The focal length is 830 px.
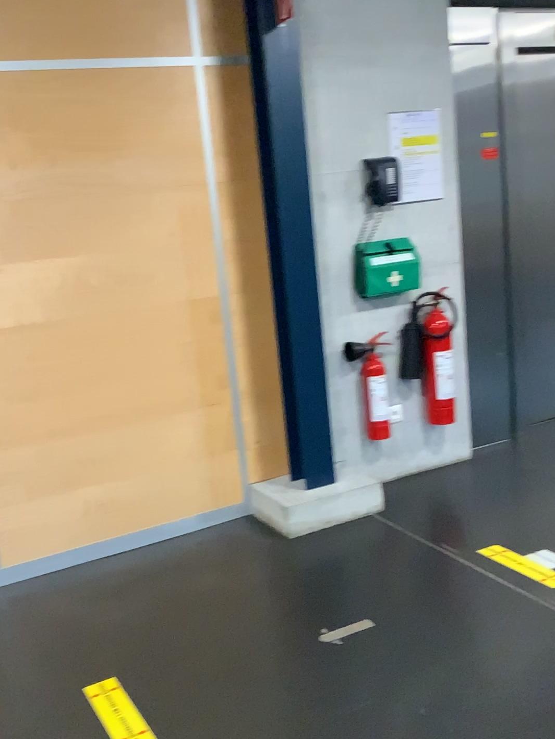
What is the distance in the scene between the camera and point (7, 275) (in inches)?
130

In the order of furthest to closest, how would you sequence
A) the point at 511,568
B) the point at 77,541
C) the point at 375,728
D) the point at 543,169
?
the point at 543,169 > the point at 77,541 > the point at 511,568 > the point at 375,728

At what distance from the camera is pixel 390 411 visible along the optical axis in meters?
4.16

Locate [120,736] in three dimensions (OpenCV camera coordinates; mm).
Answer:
(-443, 1040, 2340)

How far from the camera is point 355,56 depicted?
12.7 feet

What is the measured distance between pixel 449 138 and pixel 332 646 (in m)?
2.60

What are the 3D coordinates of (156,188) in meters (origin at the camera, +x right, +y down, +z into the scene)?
(-0.52, -0.77, 3.54)

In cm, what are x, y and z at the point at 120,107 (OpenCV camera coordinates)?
(-65, -108, 341)

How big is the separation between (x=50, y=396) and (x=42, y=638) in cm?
99

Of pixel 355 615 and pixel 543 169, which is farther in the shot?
pixel 543 169

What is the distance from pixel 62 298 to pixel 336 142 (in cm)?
146

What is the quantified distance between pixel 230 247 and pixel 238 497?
1172 millimetres

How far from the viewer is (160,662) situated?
8.94ft

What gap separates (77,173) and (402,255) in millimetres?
1562

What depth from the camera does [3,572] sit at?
3444 mm

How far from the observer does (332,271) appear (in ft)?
12.7

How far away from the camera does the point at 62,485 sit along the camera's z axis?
11.6 feet

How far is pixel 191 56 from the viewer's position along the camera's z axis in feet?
11.6

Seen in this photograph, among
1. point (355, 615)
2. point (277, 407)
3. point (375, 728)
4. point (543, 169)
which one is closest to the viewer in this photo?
point (375, 728)

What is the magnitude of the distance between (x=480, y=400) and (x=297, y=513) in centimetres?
137

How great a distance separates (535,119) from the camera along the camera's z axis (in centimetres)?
463

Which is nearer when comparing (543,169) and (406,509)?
(406,509)
